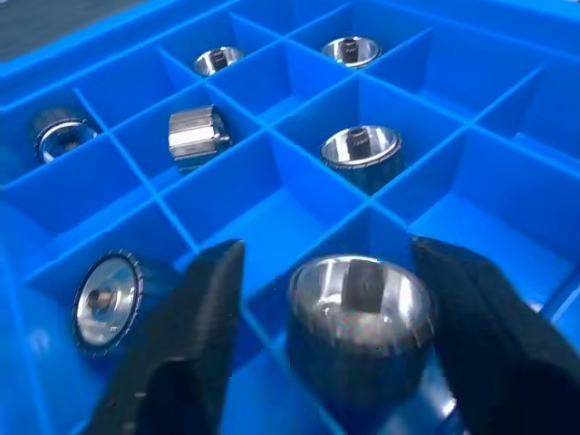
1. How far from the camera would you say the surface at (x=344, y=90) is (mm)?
159 mm.
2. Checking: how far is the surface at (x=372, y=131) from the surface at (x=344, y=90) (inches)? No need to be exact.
1 in.
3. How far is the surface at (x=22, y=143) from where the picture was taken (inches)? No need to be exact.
7 in.
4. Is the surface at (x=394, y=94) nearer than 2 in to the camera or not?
No.
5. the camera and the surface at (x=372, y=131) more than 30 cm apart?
No.
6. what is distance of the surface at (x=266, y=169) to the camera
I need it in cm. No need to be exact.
16 cm.
